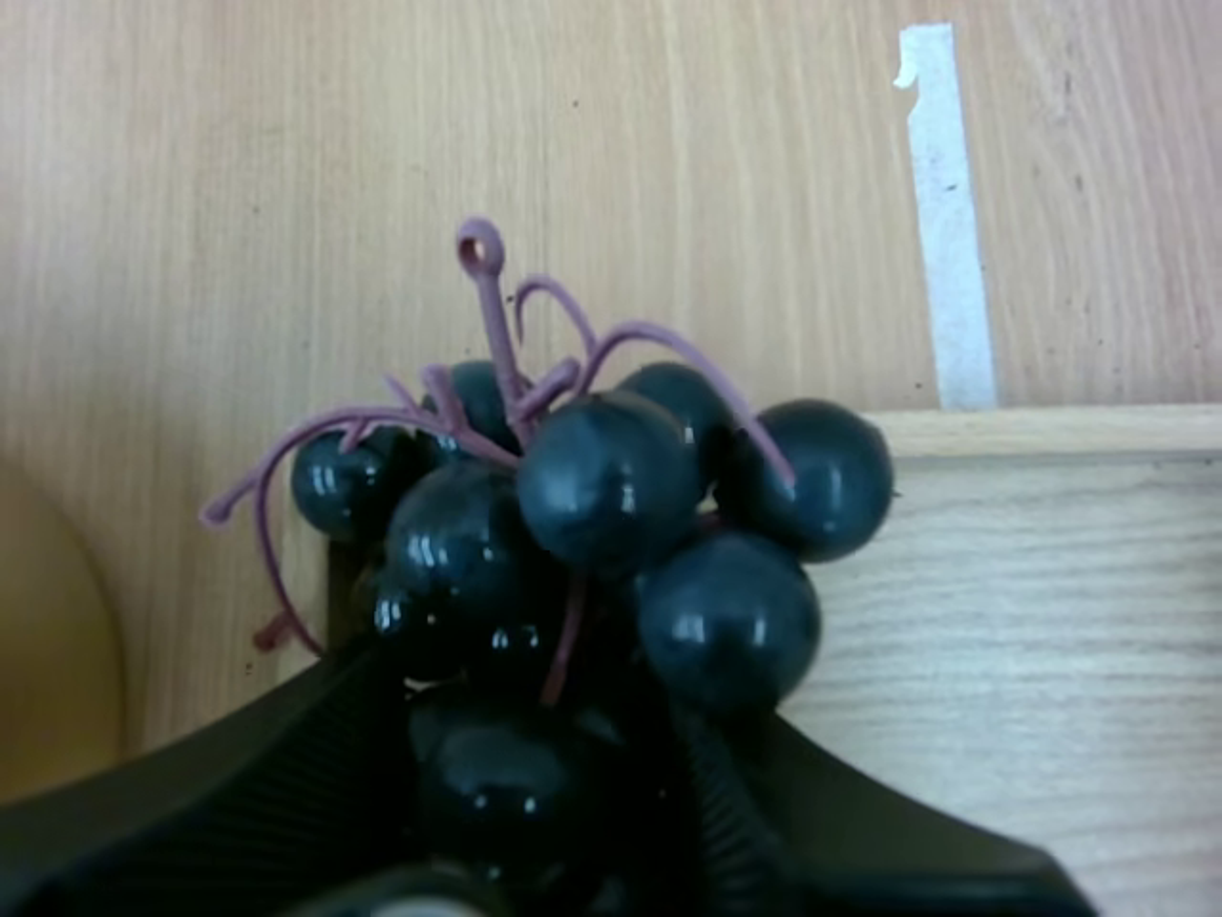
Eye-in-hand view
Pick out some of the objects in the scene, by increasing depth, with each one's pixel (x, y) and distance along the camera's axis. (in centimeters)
yellow round object: [60, 648]; 13.0 cm
wooden tray: [1030, 642]; 13.6 cm
white tape strip: [948, 228]; 15.6 cm

